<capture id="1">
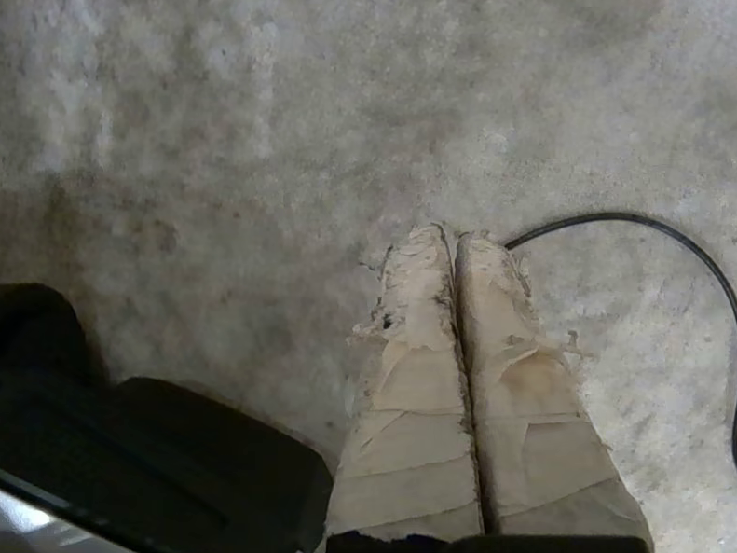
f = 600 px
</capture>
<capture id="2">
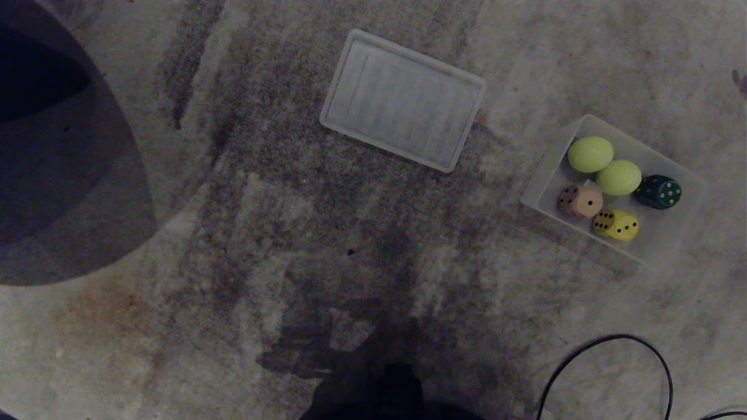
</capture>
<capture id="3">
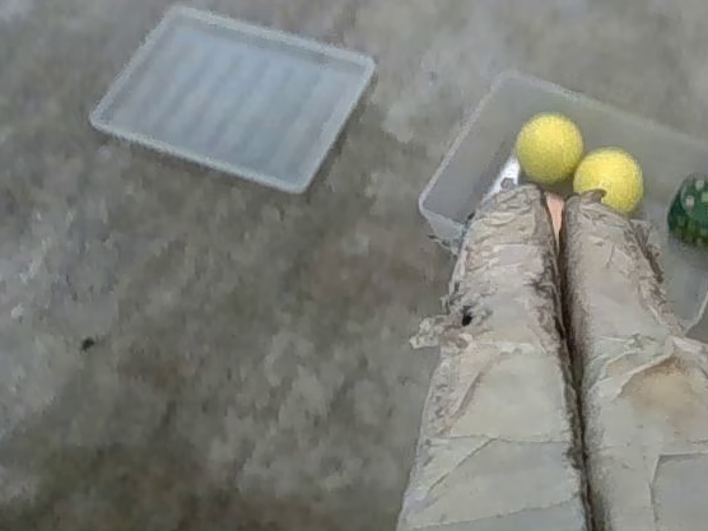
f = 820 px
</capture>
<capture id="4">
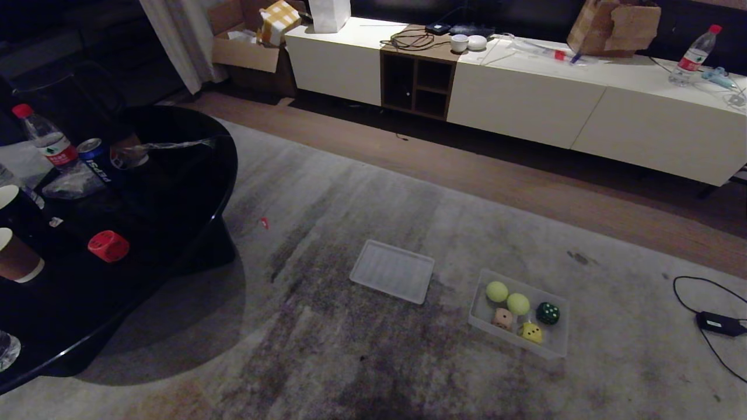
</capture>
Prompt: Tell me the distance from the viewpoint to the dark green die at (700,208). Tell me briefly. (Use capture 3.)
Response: 69.9 cm, roughly.

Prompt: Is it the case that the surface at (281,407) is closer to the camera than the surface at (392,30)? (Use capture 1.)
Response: No

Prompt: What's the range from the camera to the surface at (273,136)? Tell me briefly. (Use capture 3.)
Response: Close to 89.2 cm.

